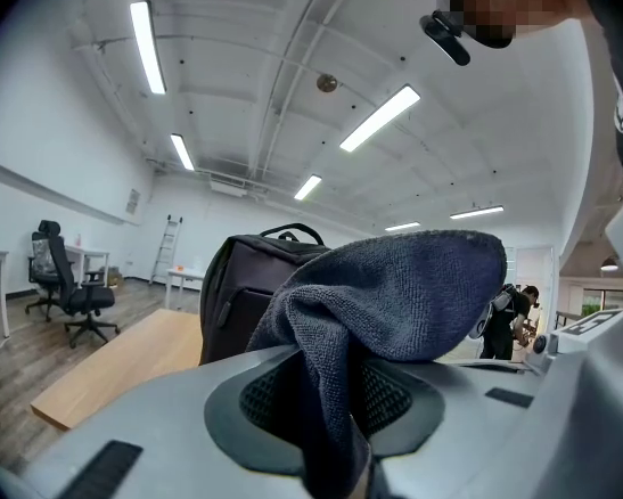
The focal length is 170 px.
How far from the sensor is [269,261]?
0.328 meters

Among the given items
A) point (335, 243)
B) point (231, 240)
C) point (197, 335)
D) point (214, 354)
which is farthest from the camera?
point (335, 243)

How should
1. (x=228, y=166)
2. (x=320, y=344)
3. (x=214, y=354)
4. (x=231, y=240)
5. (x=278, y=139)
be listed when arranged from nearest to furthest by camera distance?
(x=320, y=344), (x=214, y=354), (x=231, y=240), (x=278, y=139), (x=228, y=166)

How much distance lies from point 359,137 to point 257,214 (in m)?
3.541

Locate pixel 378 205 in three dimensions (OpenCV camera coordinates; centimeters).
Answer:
(220.0, -147.3, 539.8)

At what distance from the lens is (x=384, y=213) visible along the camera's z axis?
5.774 m

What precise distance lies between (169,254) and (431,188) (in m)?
7.028

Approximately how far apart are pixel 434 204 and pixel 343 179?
277.1cm

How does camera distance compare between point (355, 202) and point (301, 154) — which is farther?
point (355, 202)

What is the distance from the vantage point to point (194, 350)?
480 millimetres

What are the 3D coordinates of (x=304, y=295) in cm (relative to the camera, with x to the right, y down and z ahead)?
(-0.4, 2.4, 8.7)

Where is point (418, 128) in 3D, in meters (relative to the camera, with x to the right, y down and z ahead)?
(1.772, -2.102, 2.310)

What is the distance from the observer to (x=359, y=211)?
5541 millimetres

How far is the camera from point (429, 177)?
3420 millimetres

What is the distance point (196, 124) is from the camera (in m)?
2.663

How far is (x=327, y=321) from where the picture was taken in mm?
80

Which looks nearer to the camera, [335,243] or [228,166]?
[228,166]

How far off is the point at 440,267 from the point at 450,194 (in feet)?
17.266

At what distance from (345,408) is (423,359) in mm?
44

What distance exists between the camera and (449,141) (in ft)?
7.599

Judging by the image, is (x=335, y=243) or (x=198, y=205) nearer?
(x=198, y=205)

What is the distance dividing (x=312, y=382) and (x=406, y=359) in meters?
0.048

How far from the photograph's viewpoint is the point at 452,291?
0.058 m
